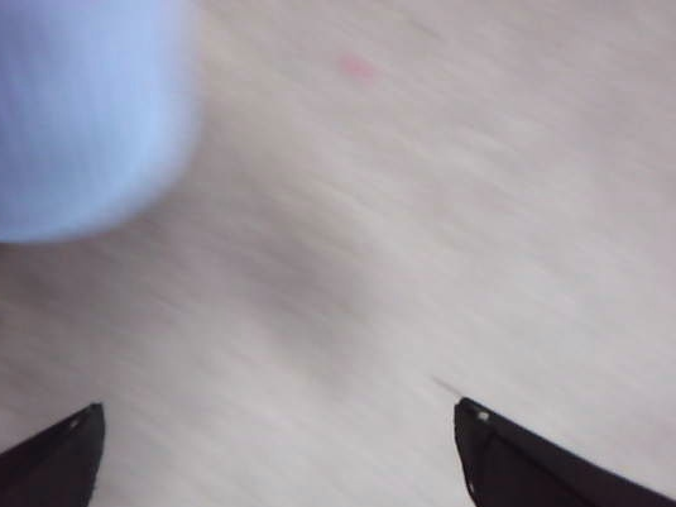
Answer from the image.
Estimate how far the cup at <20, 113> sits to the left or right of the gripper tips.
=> Approximately 1.8 inches left.
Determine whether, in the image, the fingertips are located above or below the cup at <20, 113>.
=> In the image, the fingertips are below the cup at <20, 113>.
